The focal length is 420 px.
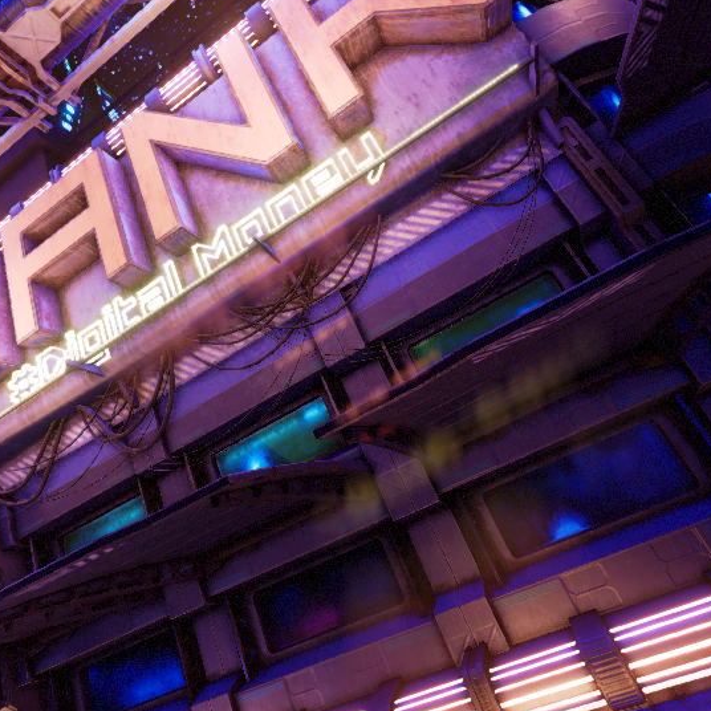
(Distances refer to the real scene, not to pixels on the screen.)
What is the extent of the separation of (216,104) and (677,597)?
39.2 feet

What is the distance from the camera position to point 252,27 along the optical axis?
9.75 m

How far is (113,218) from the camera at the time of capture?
8767mm

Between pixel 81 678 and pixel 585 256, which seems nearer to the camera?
pixel 585 256

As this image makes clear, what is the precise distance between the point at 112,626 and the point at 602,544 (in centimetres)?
960

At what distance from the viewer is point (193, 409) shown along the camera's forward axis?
9202 mm

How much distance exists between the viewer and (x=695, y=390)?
21.0 ft

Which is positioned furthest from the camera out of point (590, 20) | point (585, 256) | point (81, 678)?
point (81, 678)

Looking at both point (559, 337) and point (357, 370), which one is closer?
point (559, 337)

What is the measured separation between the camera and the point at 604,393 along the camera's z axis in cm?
663

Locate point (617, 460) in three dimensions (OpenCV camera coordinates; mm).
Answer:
(4255, 1721, 6989)

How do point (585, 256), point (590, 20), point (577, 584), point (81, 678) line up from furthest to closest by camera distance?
point (81, 678)
point (590, 20)
point (585, 256)
point (577, 584)

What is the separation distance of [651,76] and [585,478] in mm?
6035

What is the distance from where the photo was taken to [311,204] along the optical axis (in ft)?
23.8

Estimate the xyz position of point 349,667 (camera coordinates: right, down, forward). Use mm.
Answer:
(-109, 5227, 7030)

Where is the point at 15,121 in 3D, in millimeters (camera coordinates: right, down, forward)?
(-9050, -6213, 11148)

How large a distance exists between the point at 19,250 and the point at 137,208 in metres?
2.97

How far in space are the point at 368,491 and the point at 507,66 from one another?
748 cm

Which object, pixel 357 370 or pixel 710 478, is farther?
pixel 357 370

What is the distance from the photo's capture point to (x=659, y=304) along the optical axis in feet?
15.8

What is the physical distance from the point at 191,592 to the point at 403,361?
6123mm

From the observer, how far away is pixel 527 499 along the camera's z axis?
731 centimetres

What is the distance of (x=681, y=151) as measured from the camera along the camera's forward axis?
23.2 feet
